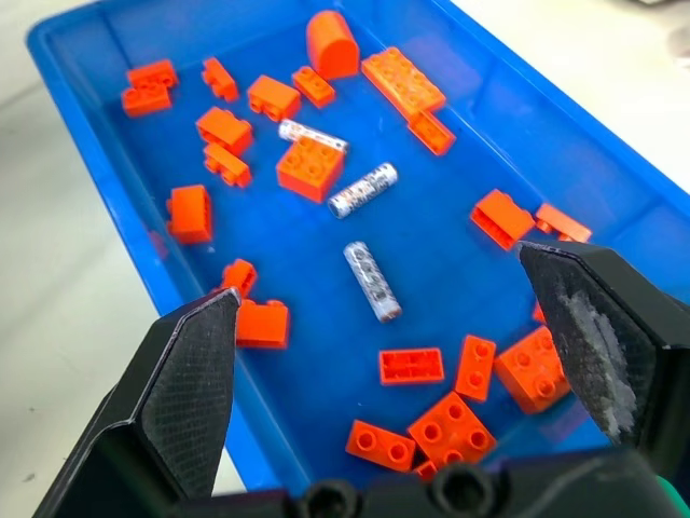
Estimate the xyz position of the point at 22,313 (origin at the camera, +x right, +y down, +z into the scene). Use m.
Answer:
(-0.171, 0.029, 0.227)

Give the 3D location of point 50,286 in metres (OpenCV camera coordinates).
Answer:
(-0.161, 0.015, 0.233)

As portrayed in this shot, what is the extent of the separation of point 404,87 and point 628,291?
0.241 metres

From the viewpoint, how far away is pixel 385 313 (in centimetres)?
21.7

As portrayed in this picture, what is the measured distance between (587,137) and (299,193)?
0.158 meters

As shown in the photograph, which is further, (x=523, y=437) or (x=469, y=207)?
(x=469, y=207)

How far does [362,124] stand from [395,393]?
0.569 feet

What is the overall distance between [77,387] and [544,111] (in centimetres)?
28.3

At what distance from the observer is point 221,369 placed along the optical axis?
8.9 centimetres

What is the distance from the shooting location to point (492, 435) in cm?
19.4

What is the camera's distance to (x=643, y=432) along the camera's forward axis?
6.3 centimetres

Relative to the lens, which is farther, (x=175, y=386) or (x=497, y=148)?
(x=497, y=148)

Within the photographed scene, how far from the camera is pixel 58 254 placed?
240mm

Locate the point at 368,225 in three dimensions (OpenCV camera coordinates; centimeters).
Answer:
(1.7, -2.0, 25.2)

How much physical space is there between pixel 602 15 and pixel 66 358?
466 mm

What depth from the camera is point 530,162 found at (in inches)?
9.87

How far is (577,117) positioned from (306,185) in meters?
0.147

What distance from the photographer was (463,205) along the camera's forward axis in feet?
0.852

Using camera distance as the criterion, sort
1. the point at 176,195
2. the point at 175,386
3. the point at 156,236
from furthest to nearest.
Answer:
the point at 176,195 > the point at 156,236 > the point at 175,386

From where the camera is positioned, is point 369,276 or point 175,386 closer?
point 175,386

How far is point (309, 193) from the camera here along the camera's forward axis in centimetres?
25.2

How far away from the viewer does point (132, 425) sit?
0.058 meters

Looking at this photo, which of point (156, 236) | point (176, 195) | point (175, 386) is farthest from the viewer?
point (176, 195)
